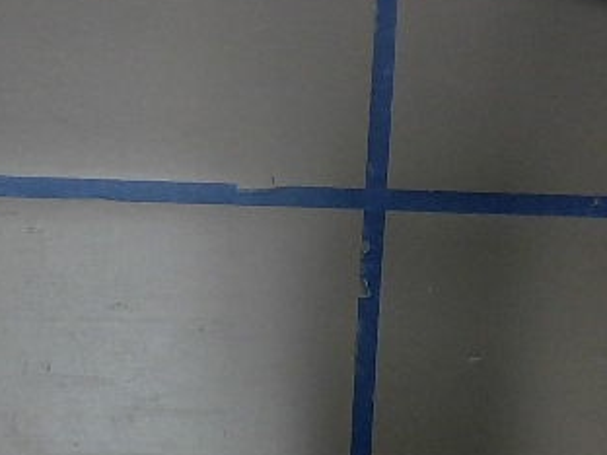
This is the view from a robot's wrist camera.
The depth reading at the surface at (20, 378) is 0.426 m.
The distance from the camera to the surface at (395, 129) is 0.422 m.
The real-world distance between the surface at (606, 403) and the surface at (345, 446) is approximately 0.126 m.
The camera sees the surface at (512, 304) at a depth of 0.431 m.
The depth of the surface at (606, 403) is 0.436 m.
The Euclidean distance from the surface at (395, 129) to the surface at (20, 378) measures 0.215 m.
